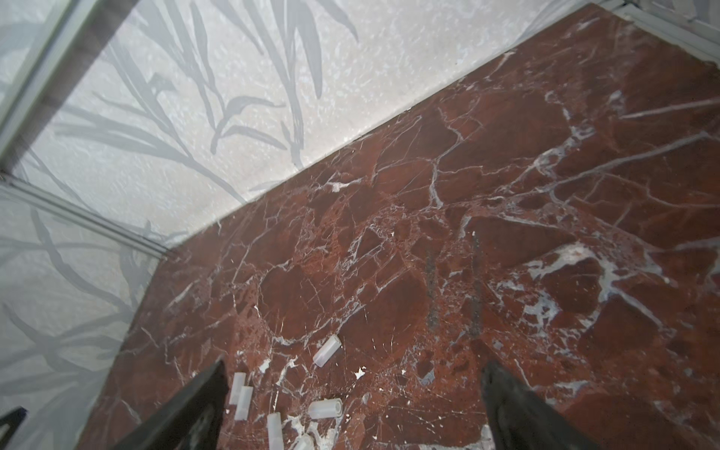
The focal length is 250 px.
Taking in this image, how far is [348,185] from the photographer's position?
457 mm

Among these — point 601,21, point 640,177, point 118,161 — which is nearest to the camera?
point 640,177

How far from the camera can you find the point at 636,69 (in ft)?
0.913

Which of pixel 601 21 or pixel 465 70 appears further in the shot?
pixel 465 70

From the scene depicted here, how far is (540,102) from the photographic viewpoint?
0.324 m

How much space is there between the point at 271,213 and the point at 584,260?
0.508 meters

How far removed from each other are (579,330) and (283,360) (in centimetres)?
32.7

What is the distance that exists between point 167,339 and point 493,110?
72.3 centimetres

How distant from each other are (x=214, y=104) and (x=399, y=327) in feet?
1.670

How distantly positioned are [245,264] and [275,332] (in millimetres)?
182

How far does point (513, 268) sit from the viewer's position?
0.251 m

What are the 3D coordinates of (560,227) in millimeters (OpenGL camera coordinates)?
(204, -1, -246)

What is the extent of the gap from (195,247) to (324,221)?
45.7 cm

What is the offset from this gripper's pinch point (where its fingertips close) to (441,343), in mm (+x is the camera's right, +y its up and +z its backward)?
(90, -59, -159)

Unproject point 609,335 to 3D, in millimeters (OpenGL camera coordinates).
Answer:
(199, -78, -194)

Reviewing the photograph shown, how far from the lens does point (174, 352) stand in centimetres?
49.9

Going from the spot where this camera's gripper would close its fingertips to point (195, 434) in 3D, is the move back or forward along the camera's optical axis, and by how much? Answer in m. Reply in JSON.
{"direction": "back", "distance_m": 0.017}

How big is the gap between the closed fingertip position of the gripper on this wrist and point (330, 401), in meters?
0.223

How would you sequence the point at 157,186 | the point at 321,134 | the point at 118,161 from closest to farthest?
1. the point at 321,134
2. the point at 118,161
3. the point at 157,186

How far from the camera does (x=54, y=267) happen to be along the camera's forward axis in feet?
2.082

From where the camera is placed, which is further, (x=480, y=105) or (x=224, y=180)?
(x=224, y=180)

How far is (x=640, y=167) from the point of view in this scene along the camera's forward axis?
23.5 centimetres

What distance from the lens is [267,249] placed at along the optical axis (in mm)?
495

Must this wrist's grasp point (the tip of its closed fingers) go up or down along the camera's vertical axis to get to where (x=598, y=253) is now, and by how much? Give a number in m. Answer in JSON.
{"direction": "up", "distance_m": 0.029}

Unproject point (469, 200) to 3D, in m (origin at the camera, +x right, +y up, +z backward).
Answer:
(0.145, 0.030, -0.312)

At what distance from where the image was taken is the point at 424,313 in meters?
0.277

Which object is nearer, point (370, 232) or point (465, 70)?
point (370, 232)
